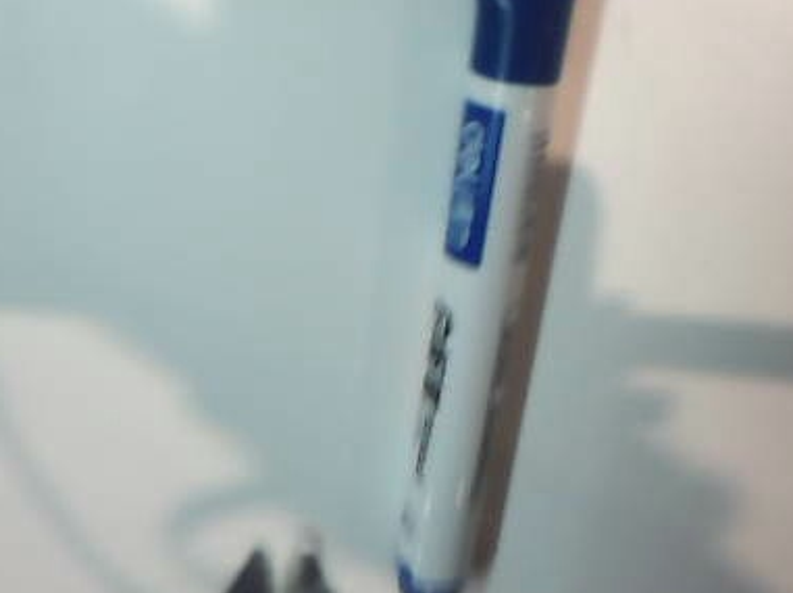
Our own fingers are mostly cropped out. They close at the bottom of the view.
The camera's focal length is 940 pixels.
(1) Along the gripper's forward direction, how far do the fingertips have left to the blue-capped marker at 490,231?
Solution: Approximately 2.8 inches.
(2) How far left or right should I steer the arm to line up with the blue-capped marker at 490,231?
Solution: Maybe 1.1 inches to the right.
